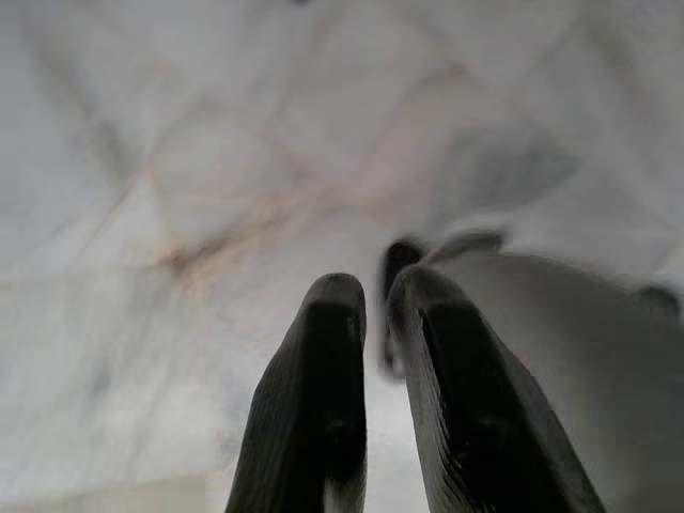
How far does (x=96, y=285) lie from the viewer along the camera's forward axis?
25.39 inches

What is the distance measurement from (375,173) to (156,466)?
0.55 meters

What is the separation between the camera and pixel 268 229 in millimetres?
634

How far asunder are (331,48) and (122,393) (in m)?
0.60

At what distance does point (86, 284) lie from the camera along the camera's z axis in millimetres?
646

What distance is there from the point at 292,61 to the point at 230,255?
297 mm

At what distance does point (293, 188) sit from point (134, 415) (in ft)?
1.36

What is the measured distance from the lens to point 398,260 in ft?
2.05

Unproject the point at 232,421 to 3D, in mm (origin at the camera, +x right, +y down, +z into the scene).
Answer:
(-169, 248, 641)

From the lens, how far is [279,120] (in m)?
0.63

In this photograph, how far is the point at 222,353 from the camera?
0.64 metres

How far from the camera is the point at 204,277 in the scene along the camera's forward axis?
25.12 inches

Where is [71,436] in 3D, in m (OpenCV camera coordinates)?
(-0.416, 0.276, 0.652)

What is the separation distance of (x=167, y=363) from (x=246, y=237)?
0.22 meters

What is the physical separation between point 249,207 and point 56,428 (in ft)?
1.46

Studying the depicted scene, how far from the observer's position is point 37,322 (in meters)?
0.65

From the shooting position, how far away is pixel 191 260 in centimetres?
63.8

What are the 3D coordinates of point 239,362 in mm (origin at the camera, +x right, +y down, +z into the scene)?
(-157, 160, 638)
